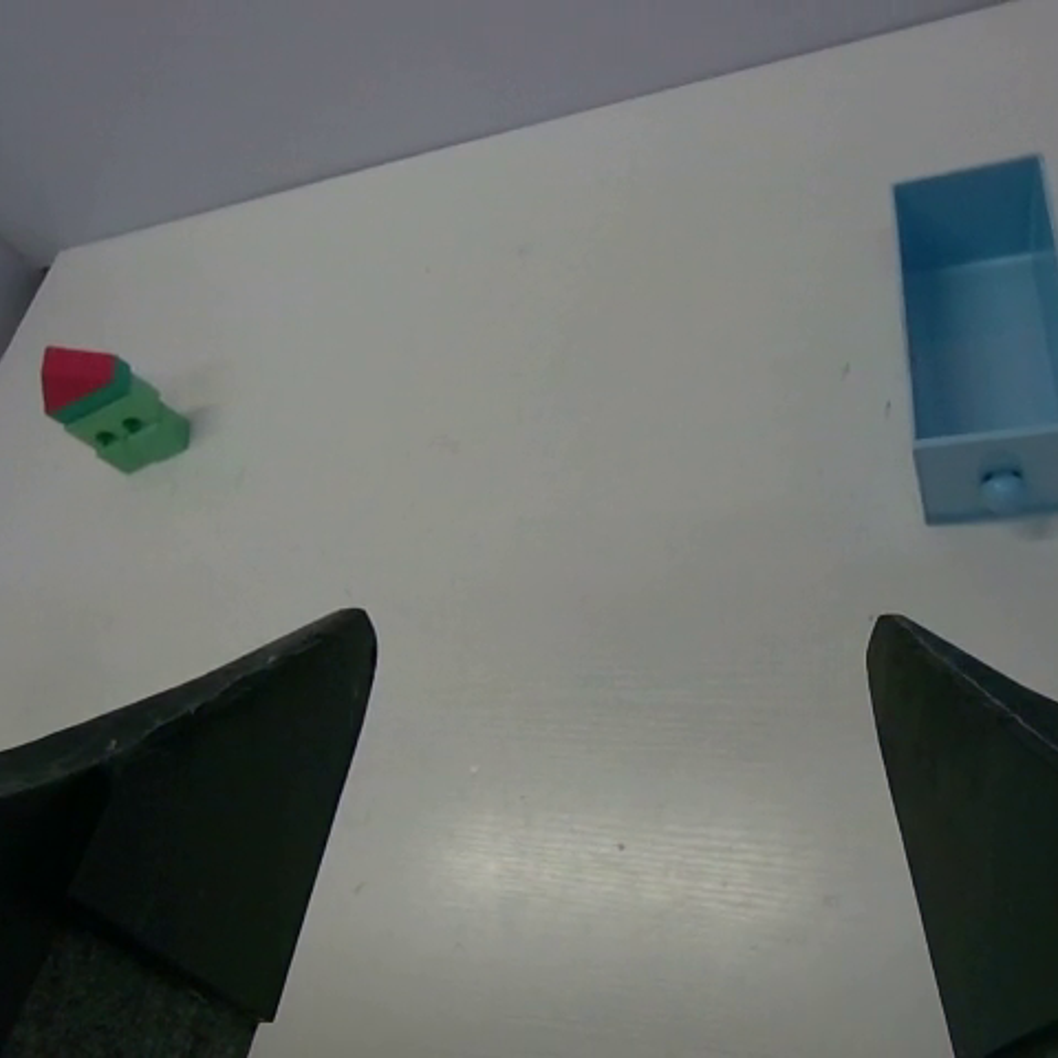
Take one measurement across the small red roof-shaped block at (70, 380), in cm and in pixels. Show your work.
Physical size: about 4.8 cm
Edges: (42, 380), (113, 380)
Size in pixels = 113 - 42 = 71 px
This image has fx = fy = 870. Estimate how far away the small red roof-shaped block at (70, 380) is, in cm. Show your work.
Distance from the camera = focal length * physical size / size in pixels = 870 * 4.8 / 71 = 58.8 cm
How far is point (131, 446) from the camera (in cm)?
65.4
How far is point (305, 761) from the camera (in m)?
0.123
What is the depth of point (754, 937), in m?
0.371
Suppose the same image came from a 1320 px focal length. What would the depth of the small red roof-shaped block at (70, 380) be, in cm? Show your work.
Distance from the camera = focal length * physical size / size in pixels = 1320 * 4.8 / 71 = 89.2 cm
